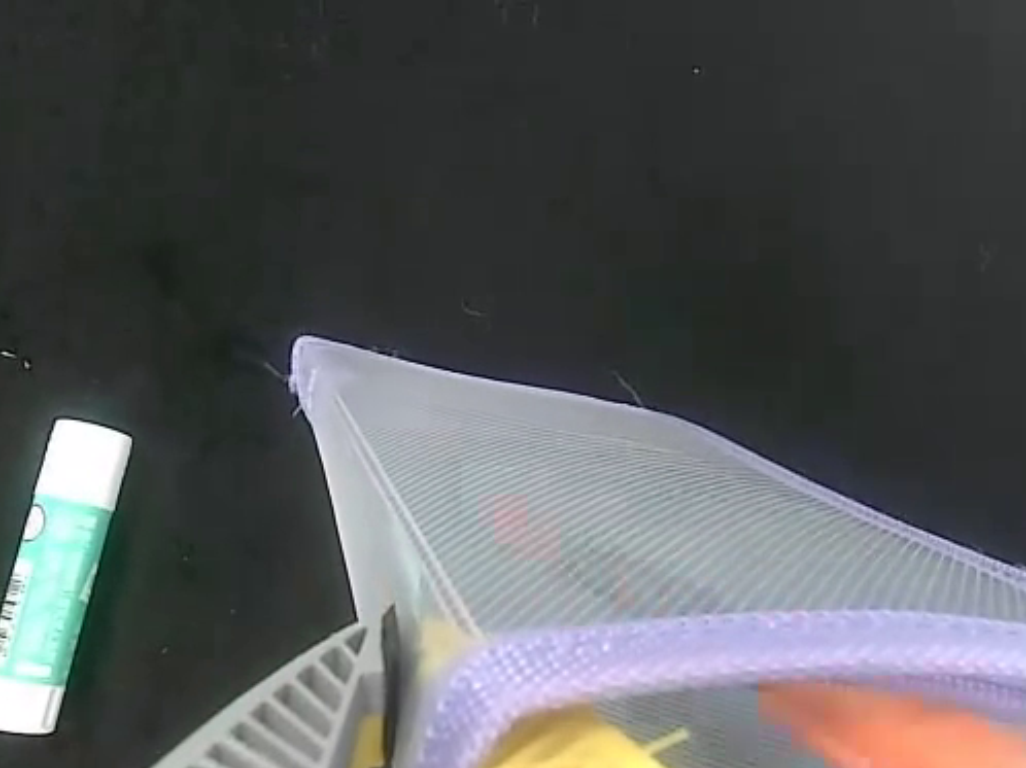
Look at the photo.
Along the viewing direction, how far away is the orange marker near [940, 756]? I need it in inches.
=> 5.1
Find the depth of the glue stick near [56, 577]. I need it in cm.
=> 24.8
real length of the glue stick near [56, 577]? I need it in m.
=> 0.083
